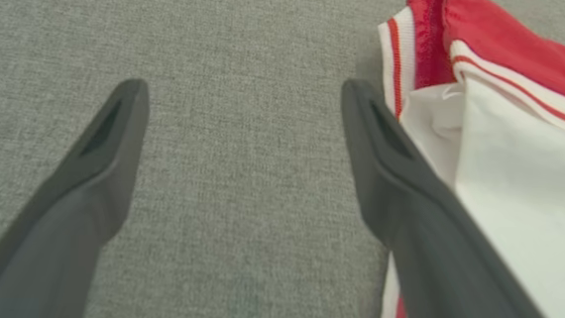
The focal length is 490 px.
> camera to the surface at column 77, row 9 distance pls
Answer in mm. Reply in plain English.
The surface at column 77, row 9 lies at roughly 188 mm from the camera.
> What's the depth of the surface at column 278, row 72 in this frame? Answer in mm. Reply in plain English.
In camera coordinates, the surface at column 278, row 72 has a depth of 198 mm.
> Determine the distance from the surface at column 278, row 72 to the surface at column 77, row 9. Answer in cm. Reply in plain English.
distance from the surface at column 278, row 72 to the surface at column 77, row 9 is roughly 8.9 cm
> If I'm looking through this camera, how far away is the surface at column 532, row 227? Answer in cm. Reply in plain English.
The surface at column 532, row 227 sits 20.2 cm from the camera.
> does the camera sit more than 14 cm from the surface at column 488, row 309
no
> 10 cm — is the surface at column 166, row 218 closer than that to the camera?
no
